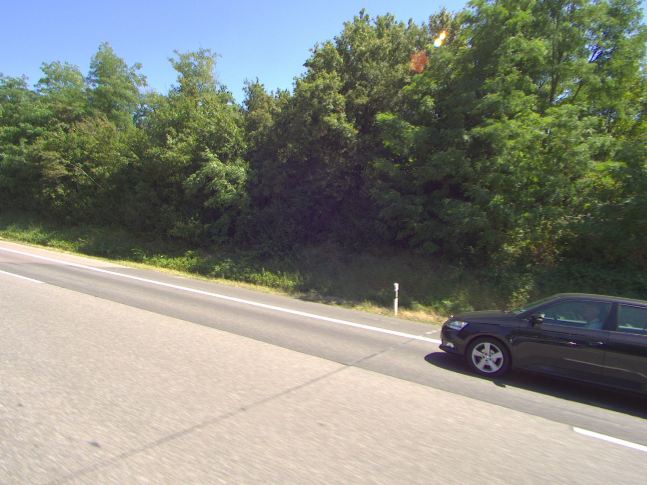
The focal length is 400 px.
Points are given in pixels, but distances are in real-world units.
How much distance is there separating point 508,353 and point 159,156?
22.1 m

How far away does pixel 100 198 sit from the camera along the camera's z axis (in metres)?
28.6

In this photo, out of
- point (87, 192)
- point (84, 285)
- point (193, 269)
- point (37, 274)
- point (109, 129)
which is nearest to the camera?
point (84, 285)

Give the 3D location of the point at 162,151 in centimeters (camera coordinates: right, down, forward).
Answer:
(-963, -525, 2358)

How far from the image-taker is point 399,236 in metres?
17.9

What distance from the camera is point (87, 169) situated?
31.7 m

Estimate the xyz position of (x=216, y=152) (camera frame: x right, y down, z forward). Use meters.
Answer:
(-6.44, -5.20, 23.72)

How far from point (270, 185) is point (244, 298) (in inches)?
408

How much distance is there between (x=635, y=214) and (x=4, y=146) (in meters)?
48.5

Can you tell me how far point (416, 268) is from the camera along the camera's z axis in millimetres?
17446

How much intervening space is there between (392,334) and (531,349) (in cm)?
402

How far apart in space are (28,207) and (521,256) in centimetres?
3862

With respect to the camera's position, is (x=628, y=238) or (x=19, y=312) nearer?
(x=19, y=312)

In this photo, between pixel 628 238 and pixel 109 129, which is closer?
pixel 628 238

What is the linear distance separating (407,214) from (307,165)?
708 cm

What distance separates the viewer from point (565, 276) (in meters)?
15.1

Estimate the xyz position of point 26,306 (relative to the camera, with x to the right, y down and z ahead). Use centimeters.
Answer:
(-542, 113, 698)

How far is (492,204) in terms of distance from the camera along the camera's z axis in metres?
15.2

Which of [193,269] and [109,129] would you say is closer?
[193,269]

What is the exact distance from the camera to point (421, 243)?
18525 mm

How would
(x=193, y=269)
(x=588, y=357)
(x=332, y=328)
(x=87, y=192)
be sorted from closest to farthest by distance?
(x=588, y=357)
(x=332, y=328)
(x=193, y=269)
(x=87, y=192)

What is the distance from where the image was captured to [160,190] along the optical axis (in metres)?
25.5

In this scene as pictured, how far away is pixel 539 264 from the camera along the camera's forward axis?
16.0 m
